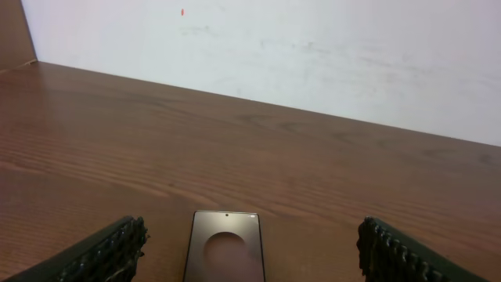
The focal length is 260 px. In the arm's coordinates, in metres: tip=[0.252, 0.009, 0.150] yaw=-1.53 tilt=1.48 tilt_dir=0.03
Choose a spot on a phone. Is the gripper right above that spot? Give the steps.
Phone: pixel (225, 249)
Going straight down, the gripper lands: below the image
Offset right in the image ≈ -0.002 m
Offset up in the image ≈ 0.106 m
Image right, in the arm's axes = (cos(yaw), sin(yaw)) = (cos(-1.53), sin(-1.53)) = (0.041, -0.999)
Image up, in the arm's axes = (-sin(yaw), cos(yaw)) = (0.999, 0.041)
Move = offset right * image right + offset up * image up = -0.002 * (0.041, -0.999) + 0.106 * (0.999, 0.041) = (0.106, 0.006) m
Target = tip + move = (0.252, 0.009) + (0.106, 0.006) = (0.358, 0.015) m
Distance to move = sqrt(0.106^2 + 0.006^2) = 0.106 m
Lined up (within 0.02 m)? 0.106 >= 0.02, so no
